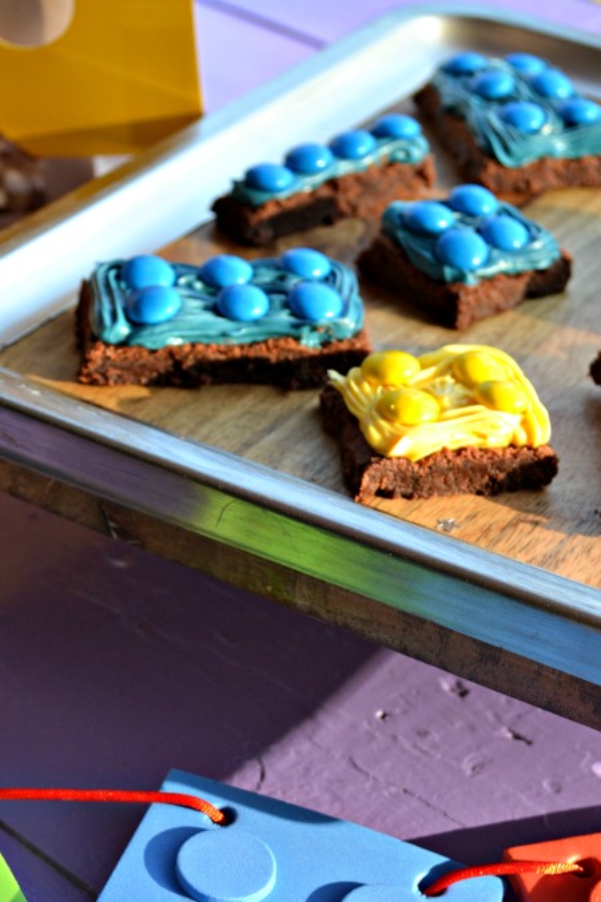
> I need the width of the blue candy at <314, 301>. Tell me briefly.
I'd say 0.5 in.
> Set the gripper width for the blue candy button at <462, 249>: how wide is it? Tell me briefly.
0.5 in or so.
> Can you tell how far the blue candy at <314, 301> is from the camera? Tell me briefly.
Maybe 19.3 in.
